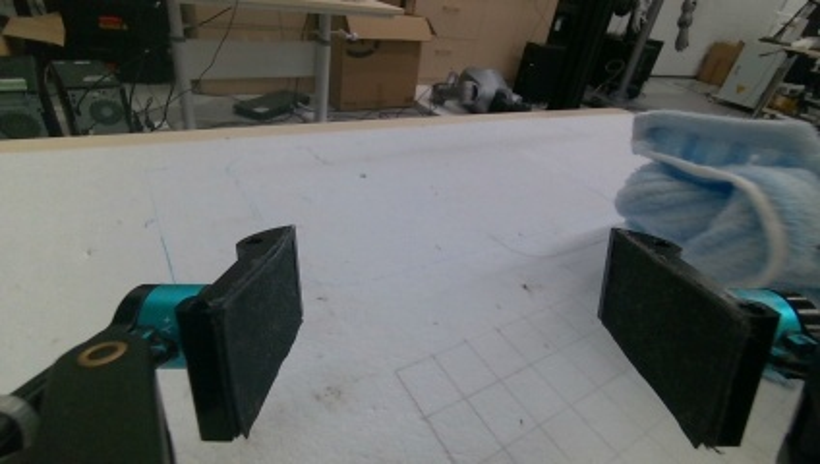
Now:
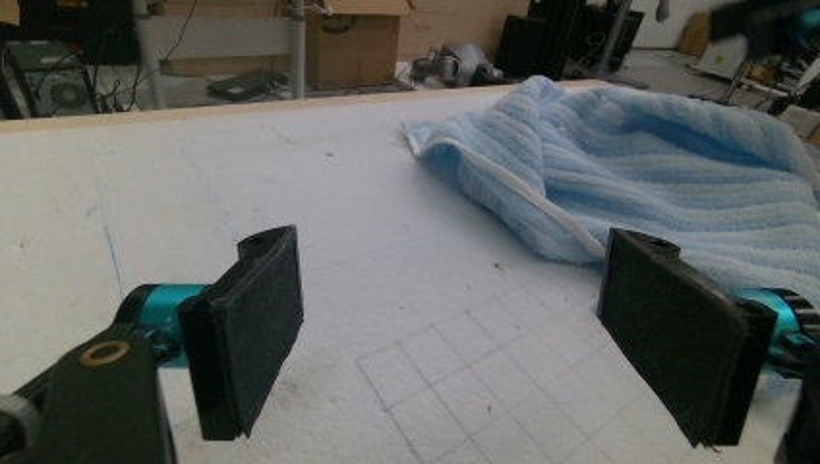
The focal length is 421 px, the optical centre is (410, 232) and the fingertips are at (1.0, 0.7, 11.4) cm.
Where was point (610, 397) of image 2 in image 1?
[637, 417]
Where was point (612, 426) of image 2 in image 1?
[639, 444]
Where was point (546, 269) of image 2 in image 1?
[573, 292]
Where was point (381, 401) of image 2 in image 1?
[420, 410]
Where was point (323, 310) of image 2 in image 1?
[363, 323]
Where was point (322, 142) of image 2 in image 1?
[355, 163]
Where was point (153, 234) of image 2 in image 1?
[205, 246]
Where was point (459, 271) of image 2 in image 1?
[489, 291]
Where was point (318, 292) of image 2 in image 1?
[357, 306]
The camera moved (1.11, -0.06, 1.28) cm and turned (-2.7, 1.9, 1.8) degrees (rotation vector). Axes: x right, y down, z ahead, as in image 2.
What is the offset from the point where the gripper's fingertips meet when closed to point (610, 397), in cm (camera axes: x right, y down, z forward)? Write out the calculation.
Same point in image 1: (637, 417)
Lens distortion: small
Without the rotation = (637, 417) rotated by (2.7, -1.9, -1.8) degrees = (620, 384)
Disparity in y = 384 - 397 = -13 px
Pixels from centre = 384 - 232 = 152 px
Depth = (focal length · move down - pixels from centre · move ahead) / disparity = (421 · (-0.06) - 152 · 1.28) / (-13) = (-25.26 - 194.56) / (-13) = -219.82 / (-13) = 16.9 cm
Right of the camera = (x - centre x) · depth / focal length = (610 - 410) · 16.9 / 421 = 8.0 cm
Down from the camera = (y - centre y) · depth / focal length = (397 - 232) · 16.9 / 421 = 6.6 cm
Offset = (right, down, depth) - fingertips = (8.0, 6.6, 16.9) - (1.0, 0.7, 11.4) = (7.0, 5.9, 5.5) cm
If I closed now, would that point be between the fingertips? no
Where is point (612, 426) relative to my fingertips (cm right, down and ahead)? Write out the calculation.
Same point in image 1: (639, 444)
Lens distortion: small
Without the rotation = (639, 444) rotated by (2.7, -1.9, -1.8) degrees = (623, 410)
Disparity in y = 410 - 426 = -16 px
Pixels from centre = 410 - 232 = 178 px
Depth = (focal length · move down - pixels from centre · move ahead) / disparity = (421 · (-0.06) - 178 · 1.28) / (-16) = (-25.26 - 227.84) / (-16) = -253.1 / (-16) = 15.8 cm
Right of the camera = (x - centre x) · depth / focal length = (612 - 410) · 15.8 / 421 = 7.6 cm
Down from the camera = (y - centre y) · depth / focal length = (426 - 232) · 15.8 / 421 = 7.3 cm
Offset = (right, down, depth) - fingertips = (7.6, 7.3, 15.8) - (1.0, 0.7, 11.4) = (6.6, 6.6, 4.4) cm
If I closed now, would that point be between the fingertips? no
